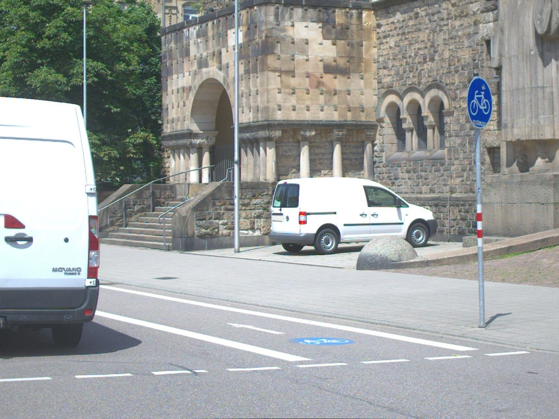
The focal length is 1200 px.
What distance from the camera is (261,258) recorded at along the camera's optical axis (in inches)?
1111

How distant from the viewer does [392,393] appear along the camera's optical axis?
9.79 m

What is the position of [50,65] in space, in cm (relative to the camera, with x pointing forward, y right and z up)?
(4544, -870, 545)

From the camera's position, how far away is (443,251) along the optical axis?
28.7m

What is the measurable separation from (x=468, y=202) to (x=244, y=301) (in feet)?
44.7

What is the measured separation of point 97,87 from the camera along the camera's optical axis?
4018cm

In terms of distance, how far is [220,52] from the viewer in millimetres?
36024

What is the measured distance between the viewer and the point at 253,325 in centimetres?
1529

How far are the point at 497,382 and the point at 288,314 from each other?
22.8ft

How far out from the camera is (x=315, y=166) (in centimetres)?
3369

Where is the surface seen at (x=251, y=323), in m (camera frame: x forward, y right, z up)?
(15.53, -0.37, -1.47)

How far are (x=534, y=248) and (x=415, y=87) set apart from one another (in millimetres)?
10261

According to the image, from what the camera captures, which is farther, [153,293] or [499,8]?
[499,8]

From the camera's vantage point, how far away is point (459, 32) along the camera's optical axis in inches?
1243

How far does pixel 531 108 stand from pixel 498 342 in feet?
51.9

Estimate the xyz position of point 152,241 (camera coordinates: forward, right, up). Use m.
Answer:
(35.14, -3.73, -0.93)

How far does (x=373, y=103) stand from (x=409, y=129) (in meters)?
1.28

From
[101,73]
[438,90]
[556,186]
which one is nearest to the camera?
[556,186]

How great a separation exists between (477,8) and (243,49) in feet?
24.0

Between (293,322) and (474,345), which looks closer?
(474,345)

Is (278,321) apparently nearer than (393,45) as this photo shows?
Yes

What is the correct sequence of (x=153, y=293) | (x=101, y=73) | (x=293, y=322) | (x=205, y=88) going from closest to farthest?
(x=293, y=322), (x=153, y=293), (x=205, y=88), (x=101, y=73)

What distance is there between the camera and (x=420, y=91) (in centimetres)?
3319
